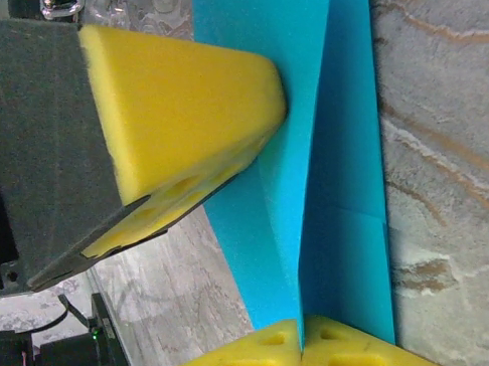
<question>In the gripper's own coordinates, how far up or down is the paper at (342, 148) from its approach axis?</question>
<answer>It's 1.7 inches up in the gripper's frame.</answer>
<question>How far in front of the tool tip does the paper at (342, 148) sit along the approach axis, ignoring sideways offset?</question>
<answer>0.5 inches in the pointing direction.</answer>
